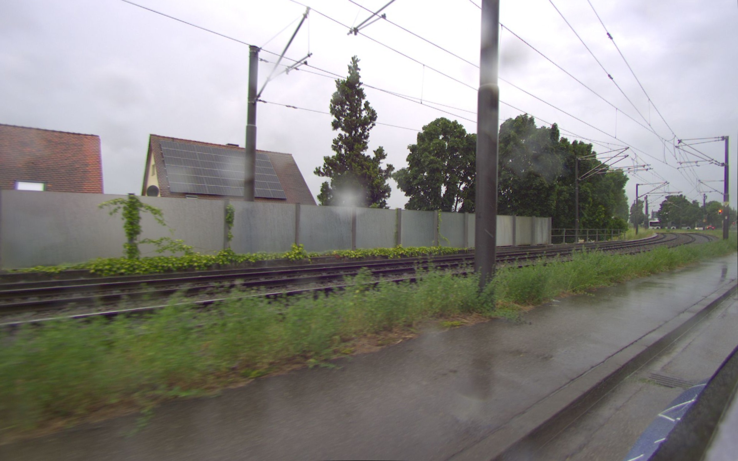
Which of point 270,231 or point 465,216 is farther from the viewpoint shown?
point 465,216

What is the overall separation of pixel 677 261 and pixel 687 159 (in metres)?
18.5

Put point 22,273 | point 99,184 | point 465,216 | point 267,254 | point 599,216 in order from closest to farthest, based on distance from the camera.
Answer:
point 22,273
point 267,254
point 465,216
point 99,184
point 599,216

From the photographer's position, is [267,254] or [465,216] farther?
[465,216]

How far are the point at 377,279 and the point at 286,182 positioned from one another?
21.9m

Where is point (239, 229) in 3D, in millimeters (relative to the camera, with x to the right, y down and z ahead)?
(-3896, 118, 11911)

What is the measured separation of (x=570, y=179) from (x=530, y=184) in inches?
383

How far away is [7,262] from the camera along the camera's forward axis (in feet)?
27.9

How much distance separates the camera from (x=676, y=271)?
42.9 ft

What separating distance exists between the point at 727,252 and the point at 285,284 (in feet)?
76.7

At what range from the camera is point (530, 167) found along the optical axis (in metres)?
25.9

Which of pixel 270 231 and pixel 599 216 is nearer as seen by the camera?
pixel 270 231

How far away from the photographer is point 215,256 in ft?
37.0

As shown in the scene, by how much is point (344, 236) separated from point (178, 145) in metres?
19.0

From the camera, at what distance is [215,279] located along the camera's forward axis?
9429mm

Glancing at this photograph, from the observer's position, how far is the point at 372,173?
25.6m

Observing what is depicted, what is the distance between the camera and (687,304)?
22.5ft

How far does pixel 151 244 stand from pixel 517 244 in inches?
766

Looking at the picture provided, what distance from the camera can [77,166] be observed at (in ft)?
69.8

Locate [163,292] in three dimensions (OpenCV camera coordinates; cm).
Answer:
(-390, 125, 741)

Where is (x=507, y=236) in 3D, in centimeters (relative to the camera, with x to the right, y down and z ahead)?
(849, 60, 2255)

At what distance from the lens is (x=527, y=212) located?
26.6 meters

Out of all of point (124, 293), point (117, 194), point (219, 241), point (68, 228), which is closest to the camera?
point (124, 293)
